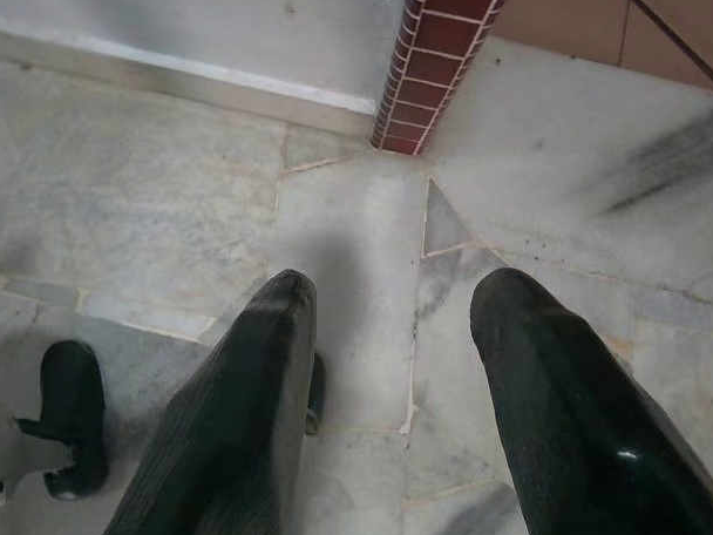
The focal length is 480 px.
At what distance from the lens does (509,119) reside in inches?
27.96

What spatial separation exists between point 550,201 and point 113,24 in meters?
0.62

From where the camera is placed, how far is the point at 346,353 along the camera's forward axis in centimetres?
65.6

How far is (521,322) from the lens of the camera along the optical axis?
80 millimetres

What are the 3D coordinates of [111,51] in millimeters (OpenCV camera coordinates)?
(-309, -274, 596)

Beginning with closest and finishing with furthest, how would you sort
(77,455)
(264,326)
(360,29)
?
(264,326) → (360,29) → (77,455)

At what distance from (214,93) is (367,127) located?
21.4cm

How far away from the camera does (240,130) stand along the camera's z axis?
683 mm

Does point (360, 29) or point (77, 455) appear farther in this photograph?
point (77, 455)

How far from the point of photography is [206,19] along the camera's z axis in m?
0.50

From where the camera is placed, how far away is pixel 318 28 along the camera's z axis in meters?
0.47

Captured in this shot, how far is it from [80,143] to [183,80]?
0.18 m

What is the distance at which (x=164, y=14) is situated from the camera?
0.51 meters

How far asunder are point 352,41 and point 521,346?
0.48m

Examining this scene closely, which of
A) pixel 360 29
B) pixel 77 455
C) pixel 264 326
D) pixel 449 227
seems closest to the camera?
pixel 264 326

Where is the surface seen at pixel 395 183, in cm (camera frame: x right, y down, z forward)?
(5.6, -12.1, 69.0)

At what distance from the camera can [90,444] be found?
58.4cm

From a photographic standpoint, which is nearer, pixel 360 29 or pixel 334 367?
pixel 360 29

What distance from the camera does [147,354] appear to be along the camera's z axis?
637 mm

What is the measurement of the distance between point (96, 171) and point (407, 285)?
0.47 m

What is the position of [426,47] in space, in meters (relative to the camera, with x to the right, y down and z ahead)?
(0.060, -0.191, 0.412)

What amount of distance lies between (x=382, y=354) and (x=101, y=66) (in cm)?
54.4
